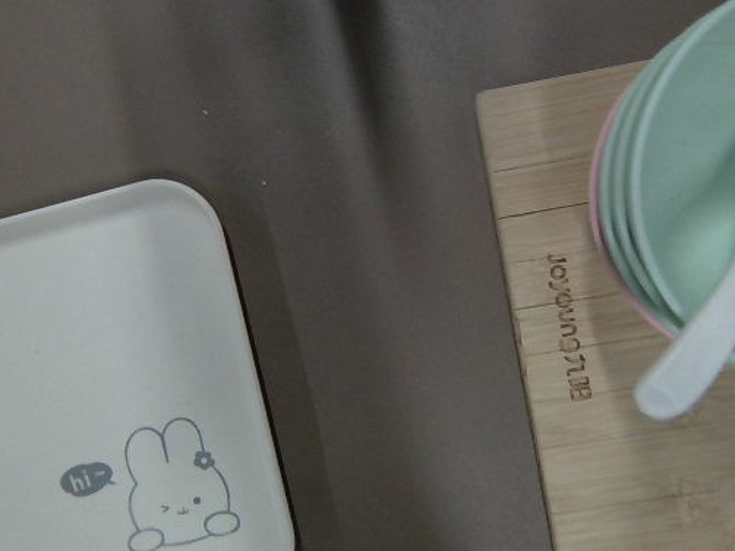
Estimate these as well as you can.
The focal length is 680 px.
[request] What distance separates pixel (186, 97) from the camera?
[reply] Maybe 35.8 cm.
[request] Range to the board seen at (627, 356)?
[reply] Roughly 31.9 cm from the viewpoint.
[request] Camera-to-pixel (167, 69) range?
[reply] The camera is 36.0 cm from pixel (167, 69).
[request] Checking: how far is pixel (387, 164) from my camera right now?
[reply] Roughly 34.5 cm from the viewpoint.
